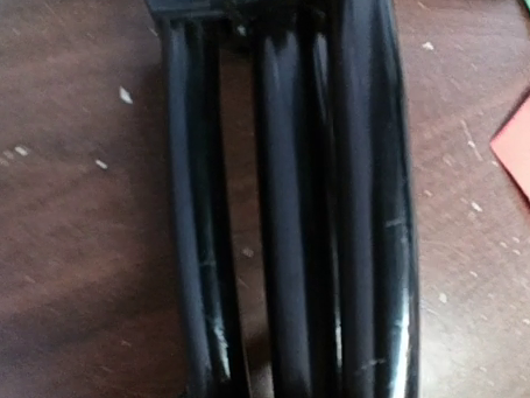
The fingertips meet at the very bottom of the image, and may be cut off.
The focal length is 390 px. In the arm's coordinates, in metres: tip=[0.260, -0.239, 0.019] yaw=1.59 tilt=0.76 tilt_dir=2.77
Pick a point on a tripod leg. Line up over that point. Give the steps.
Tripod leg: pixel (219, 381)
Spot straight below the gripper: (291, 397)
Gap right in the picture ≈ -0.022 m
Gap up in the picture ≈ 0.010 m
Picture right, in the arm's axes = (cos(yaw), sin(yaw)) = (cos(1.59), sin(1.59)) = (-0.019, 1.000)
Picture up, in the arm's axes = (-sin(yaw), cos(yaw)) = (-1.000, -0.019)
Move = gap right × picture right + gap up × picture up = -0.022 × (-0.019, 1.000) + 0.010 × (-1.000, -0.019) = (-0.010, -0.022) m
New position = tip + move = (0.260, -0.239) + (-0.010, -0.022) = (0.250, -0.261) m
Length of the move = √((-0.010)² + (-0.022)²) = 0.024 m
Lined up to begin with (within 0.02 m)? 0.024 ≥ 0.02, so no
